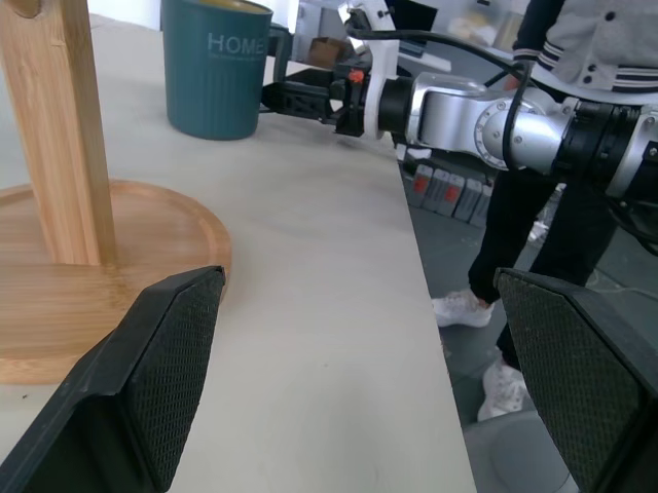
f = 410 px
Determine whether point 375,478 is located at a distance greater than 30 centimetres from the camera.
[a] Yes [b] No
b

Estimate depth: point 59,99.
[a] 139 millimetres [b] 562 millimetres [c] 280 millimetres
a

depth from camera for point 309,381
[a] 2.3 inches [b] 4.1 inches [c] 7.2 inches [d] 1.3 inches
c

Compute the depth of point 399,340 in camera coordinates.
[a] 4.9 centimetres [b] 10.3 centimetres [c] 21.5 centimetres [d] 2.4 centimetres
c

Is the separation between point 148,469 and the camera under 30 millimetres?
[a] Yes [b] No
b

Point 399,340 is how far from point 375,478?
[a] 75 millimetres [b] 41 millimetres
a

